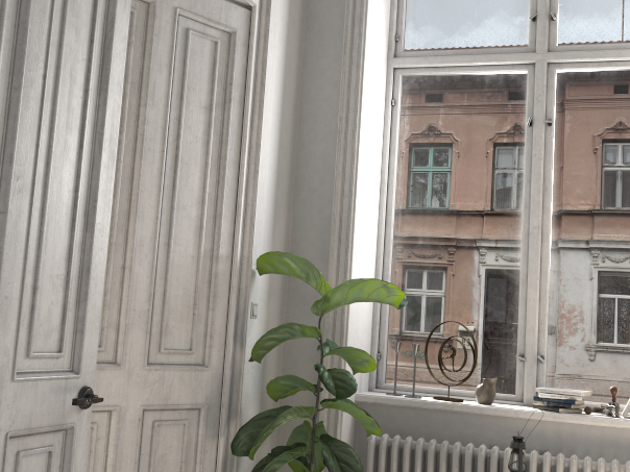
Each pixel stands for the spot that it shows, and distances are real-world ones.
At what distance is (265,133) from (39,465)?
218 centimetres

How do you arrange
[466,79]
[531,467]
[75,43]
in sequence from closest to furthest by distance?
1. [75,43]
2. [531,467]
3. [466,79]

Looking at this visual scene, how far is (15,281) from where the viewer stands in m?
2.86

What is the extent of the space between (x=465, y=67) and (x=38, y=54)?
3027mm

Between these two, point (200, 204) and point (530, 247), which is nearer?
point (200, 204)

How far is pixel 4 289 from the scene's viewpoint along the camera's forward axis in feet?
9.22

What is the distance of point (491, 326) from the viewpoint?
5158 millimetres

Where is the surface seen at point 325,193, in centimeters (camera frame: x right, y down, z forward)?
(6, -23, 502)

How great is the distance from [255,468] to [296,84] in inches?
81.0

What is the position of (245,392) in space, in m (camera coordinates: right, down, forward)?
(-0.34, 0.77, 4.56)

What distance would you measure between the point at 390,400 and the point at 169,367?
1.41 metres

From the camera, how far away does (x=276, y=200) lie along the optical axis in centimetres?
486

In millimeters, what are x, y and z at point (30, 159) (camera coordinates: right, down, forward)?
(-902, -242, 2905)

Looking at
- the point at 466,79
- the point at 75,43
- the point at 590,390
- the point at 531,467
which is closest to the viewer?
the point at 75,43

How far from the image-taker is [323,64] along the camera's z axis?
511 cm

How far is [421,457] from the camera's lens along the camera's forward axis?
15.7 ft

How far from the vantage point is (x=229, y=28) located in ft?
14.4

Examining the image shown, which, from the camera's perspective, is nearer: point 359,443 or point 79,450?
point 79,450

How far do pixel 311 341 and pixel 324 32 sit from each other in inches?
67.2

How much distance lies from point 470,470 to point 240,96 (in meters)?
2.19

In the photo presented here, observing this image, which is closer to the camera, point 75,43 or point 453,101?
point 75,43

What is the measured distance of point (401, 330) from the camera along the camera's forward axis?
532 cm

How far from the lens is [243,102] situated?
175 inches
